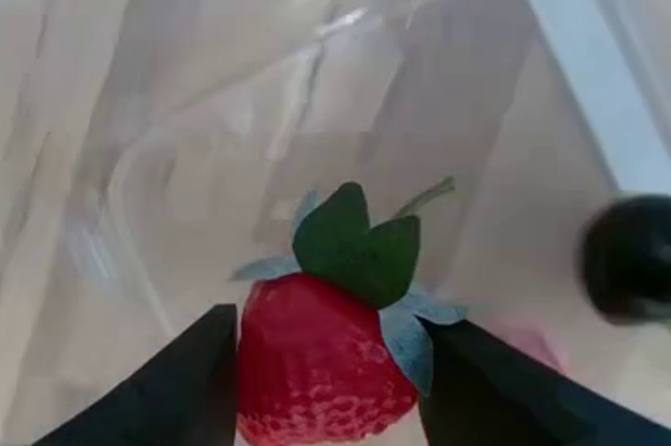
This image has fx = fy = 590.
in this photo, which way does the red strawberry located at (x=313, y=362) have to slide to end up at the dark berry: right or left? Right.
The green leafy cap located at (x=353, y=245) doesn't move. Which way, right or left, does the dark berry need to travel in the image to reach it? Left.
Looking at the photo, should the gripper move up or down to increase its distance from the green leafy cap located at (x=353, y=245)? Down.
